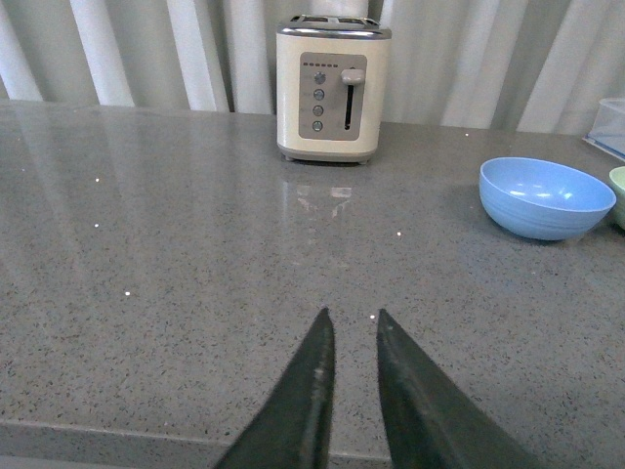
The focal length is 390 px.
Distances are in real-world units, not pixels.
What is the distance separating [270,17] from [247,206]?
0.439 metres

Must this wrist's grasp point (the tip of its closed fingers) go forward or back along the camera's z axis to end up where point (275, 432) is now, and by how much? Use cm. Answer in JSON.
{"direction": "back", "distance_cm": 4.1}

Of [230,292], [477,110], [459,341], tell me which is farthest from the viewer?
[477,110]

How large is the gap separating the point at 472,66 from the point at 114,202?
64.0cm

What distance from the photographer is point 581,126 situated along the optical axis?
765mm

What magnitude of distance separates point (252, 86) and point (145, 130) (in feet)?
0.747

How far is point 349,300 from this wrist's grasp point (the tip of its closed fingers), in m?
0.227

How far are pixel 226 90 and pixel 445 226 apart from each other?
581mm

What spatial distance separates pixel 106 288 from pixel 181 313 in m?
0.076

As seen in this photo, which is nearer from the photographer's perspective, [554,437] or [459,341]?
[554,437]

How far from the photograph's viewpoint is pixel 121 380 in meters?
0.252

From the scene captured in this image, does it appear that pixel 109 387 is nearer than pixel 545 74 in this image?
Yes

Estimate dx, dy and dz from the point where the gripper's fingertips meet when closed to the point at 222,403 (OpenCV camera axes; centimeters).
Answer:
(-6.5, 7.9, 13.8)

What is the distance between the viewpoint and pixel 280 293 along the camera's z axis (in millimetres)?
330

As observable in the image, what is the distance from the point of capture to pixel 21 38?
0.773 meters

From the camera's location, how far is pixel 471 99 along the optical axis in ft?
2.448

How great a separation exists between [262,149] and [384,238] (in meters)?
0.313

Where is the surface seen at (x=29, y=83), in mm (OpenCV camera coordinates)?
(-604, -335, 826)

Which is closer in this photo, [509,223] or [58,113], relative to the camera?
[509,223]

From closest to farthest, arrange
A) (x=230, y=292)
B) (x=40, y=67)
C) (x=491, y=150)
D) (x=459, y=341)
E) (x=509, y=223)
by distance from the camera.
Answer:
(x=459, y=341), (x=230, y=292), (x=509, y=223), (x=491, y=150), (x=40, y=67)

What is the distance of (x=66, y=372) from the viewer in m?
0.255

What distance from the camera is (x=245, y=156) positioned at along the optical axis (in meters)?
0.606

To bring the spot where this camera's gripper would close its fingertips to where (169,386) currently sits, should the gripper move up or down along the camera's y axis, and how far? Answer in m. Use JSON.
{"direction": "down", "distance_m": 0.072}

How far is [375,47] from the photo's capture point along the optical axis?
0.479 meters

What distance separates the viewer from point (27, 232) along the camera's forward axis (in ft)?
1.319

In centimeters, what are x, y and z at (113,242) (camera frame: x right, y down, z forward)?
(-19.9, 0.3, 38.9)

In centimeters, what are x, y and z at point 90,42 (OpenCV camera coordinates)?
(-42.9, -38.2, 74.6)
